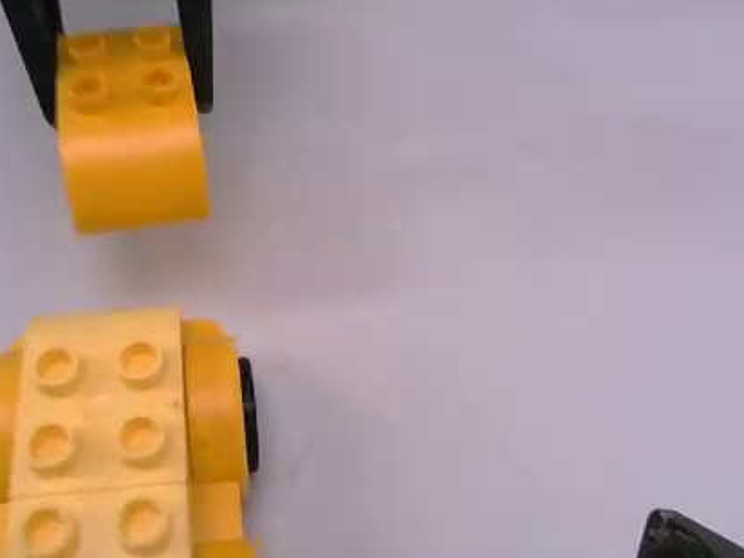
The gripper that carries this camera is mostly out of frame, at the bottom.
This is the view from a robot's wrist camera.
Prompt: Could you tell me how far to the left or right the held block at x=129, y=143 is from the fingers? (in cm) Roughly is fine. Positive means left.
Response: 4

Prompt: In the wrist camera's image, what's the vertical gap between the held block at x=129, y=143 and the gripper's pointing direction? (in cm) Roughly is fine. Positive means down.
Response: -3

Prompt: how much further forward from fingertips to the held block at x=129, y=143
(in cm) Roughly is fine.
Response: 9

